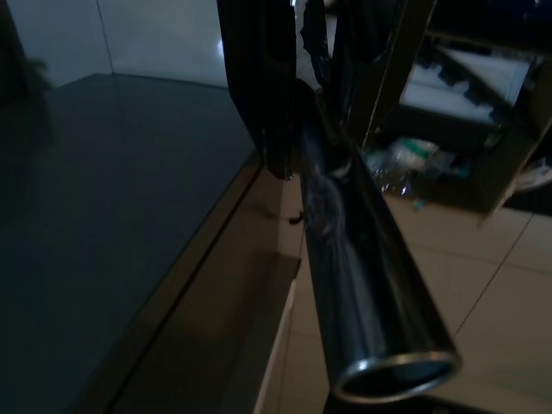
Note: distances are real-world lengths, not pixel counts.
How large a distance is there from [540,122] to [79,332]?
65.3 cm

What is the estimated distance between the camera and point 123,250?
1.061 ft

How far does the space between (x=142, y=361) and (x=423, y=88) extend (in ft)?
1.75

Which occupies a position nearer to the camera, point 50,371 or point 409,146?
point 50,371

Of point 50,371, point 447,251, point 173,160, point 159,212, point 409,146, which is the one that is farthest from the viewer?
point 447,251

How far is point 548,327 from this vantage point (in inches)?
35.62

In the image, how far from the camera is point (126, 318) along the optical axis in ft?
0.88

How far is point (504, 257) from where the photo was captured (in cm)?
82.2

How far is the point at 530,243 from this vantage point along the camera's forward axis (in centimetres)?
78.6

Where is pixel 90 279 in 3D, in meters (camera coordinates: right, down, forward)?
(-0.157, 0.057, 0.294)

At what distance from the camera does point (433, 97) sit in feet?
1.76

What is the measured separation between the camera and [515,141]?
22.33 inches

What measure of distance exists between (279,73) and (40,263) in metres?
0.32

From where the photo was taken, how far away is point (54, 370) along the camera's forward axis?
0.23 metres

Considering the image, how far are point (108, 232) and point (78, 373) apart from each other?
0.15 metres

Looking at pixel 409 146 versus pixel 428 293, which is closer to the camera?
pixel 428 293

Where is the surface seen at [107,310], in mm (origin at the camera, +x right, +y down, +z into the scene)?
(-132, 78, 270)

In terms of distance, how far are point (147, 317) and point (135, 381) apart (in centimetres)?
5.5

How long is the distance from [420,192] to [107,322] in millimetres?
549

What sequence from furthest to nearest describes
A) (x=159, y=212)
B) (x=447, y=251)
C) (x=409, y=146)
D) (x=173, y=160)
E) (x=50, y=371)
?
1. (x=447, y=251)
2. (x=409, y=146)
3. (x=173, y=160)
4. (x=159, y=212)
5. (x=50, y=371)

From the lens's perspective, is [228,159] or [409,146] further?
[409,146]

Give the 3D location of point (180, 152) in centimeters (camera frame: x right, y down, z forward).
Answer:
(-13.4, -8.6, 49.2)

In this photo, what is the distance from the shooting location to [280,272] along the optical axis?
0.94 m
